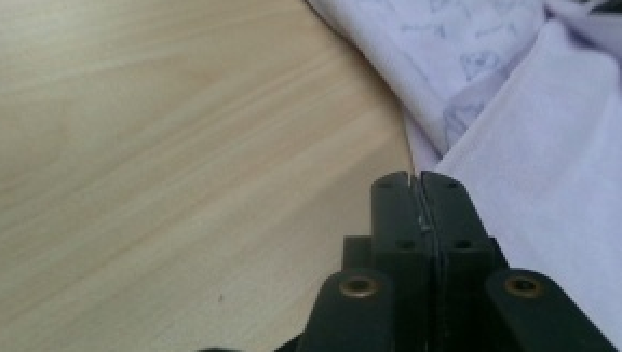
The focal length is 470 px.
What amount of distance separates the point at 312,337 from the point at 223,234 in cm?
10.5

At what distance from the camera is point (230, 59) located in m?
0.214

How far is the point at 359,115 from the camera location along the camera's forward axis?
212 mm

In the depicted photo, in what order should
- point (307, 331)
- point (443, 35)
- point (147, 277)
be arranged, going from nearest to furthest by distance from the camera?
point (307, 331)
point (147, 277)
point (443, 35)

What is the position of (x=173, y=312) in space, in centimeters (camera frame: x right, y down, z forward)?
(-4.0, 4.0, 14.2)

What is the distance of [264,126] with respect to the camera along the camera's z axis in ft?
0.638

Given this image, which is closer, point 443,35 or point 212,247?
point 212,247

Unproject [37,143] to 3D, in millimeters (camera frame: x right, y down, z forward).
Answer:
(-90, -11, 167)

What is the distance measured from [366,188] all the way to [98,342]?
104 millimetres

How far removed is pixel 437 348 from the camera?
0.080 m

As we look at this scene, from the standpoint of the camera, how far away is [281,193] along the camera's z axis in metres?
0.177

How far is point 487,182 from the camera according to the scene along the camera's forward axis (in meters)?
0.179

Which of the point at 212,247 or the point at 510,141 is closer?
the point at 212,247

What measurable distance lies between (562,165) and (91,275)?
179 millimetres

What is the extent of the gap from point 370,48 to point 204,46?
0.256ft

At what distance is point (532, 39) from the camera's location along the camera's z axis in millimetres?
269

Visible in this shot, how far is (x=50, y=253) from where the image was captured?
0.478 feet

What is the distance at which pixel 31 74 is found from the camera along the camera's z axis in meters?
0.183

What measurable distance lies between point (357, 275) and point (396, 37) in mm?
195

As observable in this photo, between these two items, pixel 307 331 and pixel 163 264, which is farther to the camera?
pixel 163 264

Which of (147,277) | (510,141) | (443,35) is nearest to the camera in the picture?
(147,277)

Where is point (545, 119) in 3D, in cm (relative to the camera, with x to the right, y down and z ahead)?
(10.9, -2.6, 20.5)

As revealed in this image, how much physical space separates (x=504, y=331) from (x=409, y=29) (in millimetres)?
221
